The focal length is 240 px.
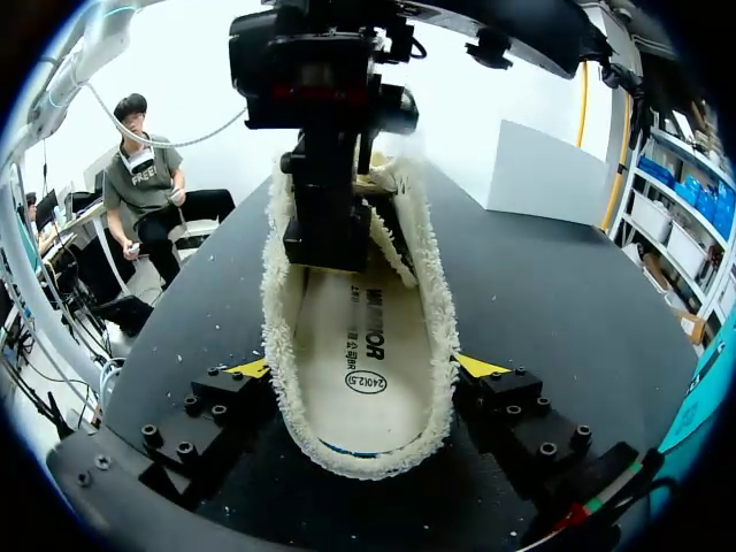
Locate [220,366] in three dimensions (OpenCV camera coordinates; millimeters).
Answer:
(-92, 57, 121)

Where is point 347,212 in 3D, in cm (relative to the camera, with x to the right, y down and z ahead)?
(-0.7, -1.8, 7.1)

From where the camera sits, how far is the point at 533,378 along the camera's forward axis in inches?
2.59

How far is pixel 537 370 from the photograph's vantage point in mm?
122

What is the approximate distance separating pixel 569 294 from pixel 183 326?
0.341 metres

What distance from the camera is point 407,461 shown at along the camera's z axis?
0.209 ft

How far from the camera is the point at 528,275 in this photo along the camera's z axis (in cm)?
20.2

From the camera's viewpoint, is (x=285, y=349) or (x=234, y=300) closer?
(x=285, y=349)

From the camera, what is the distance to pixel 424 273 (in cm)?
9.8

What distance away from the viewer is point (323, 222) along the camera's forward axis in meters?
0.074

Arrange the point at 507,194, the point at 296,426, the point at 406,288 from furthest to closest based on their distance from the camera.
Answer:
the point at 507,194 → the point at 406,288 → the point at 296,426

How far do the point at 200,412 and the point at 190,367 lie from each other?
3.40 inches

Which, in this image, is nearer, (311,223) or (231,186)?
(311,223)

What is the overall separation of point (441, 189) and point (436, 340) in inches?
14.15

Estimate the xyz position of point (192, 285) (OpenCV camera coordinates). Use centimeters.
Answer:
(-16.3, 1.1, 18.0)

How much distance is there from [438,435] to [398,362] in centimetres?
3.9

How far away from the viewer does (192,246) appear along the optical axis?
1582mm

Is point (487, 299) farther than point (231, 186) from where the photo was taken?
No

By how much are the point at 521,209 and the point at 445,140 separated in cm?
23.8

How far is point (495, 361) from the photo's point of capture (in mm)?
131

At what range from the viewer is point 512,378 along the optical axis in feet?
0.227

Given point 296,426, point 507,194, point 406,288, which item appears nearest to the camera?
point 296,426

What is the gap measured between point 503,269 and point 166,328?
30.1 centimetres
